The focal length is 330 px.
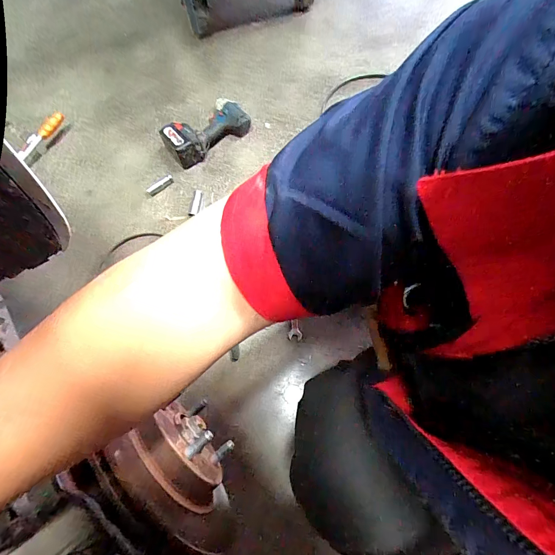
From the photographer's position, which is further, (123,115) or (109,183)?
(123,115)

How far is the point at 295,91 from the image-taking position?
1045 mm

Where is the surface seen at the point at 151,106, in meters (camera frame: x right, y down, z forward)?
(-0.396, -0.541, 1.031)

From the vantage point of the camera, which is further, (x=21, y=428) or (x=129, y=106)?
(x=129, y=106)

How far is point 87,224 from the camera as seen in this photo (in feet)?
2.954

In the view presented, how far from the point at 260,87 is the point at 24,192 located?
0.848m

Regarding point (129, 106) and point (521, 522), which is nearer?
point (521, 522)

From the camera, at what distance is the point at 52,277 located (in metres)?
0.844

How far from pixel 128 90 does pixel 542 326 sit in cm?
127.0

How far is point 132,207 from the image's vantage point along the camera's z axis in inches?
36.36

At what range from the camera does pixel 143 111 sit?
1047 millimetres

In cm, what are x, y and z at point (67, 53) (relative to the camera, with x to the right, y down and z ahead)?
(-73.2, -77.9, 113.7)

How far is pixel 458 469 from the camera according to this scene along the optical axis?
16.2cm

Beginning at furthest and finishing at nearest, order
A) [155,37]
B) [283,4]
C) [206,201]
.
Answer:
[155,37] → [283,4] → [206,201]

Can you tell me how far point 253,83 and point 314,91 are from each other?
197mm

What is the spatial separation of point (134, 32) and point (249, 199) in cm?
136.3

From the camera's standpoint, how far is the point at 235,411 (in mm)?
734

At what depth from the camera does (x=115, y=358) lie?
18.1 cm

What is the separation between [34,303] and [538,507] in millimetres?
992

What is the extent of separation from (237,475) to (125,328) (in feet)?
2.127

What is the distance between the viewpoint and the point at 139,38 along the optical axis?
1.164 meters

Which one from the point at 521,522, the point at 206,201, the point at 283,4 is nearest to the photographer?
the point at 521,522

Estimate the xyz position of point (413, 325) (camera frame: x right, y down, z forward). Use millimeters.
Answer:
(88, 31, 212)
